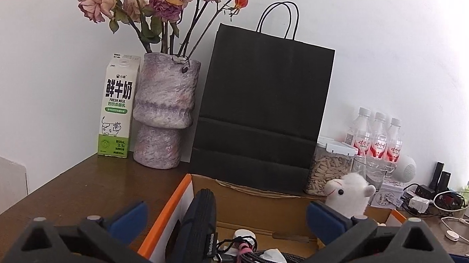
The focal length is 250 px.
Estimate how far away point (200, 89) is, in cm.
57.0
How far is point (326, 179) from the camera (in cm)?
53.4
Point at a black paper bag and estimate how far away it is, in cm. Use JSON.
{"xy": [265, 91], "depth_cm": 49.5}
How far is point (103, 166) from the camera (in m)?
0.471
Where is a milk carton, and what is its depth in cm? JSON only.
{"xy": [122, 69], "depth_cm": 49.5}
